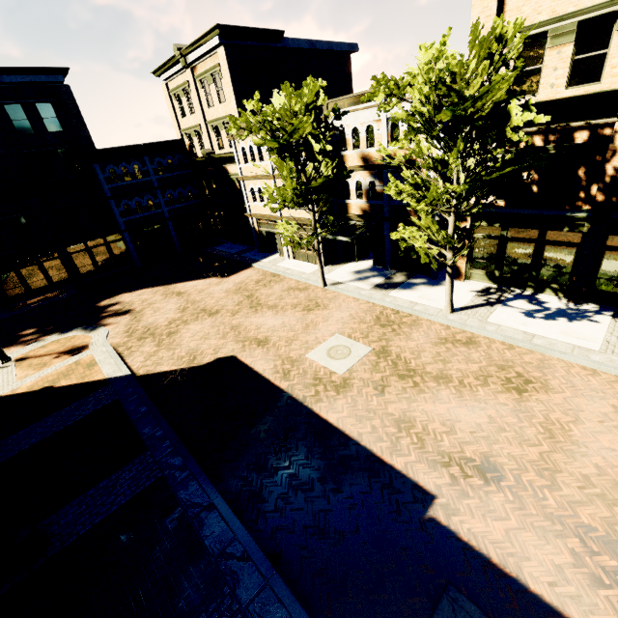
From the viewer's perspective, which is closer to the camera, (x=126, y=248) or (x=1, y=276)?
(x=1, y=276)

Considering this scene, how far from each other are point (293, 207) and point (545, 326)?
1239cm

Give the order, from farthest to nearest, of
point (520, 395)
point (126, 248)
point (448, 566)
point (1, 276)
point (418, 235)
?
point (126, 248), point (1, 276), point (418, 235), point (520, 395), point (448, 566)

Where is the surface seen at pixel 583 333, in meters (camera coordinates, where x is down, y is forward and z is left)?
(0.95, 11.87, -10.55)

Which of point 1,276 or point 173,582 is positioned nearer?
point 173,582

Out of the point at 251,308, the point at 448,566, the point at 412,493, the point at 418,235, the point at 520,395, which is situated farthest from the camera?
the point at 251,308

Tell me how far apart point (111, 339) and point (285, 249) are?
42.5 feet

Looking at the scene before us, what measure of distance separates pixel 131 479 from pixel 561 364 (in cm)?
1456

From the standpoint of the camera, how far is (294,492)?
8.25 meters

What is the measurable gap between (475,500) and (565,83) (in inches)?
564

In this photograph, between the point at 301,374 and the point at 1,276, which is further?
the point at 1,276

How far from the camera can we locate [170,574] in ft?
22.8

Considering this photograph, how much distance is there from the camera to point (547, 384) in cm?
1017

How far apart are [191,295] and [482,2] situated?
801 inches

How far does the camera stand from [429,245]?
13.6m

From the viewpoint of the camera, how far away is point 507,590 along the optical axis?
5996 mm

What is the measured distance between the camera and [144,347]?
631 inches

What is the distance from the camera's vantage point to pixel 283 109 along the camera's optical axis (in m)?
13.8

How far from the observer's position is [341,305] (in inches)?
663

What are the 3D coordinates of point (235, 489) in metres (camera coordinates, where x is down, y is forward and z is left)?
(5.01, 8.59, 2.05)

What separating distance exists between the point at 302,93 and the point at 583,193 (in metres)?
12.4

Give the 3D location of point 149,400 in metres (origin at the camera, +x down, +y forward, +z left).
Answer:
(3.58, 12.12, 6.27)

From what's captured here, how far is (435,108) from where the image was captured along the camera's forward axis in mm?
9828
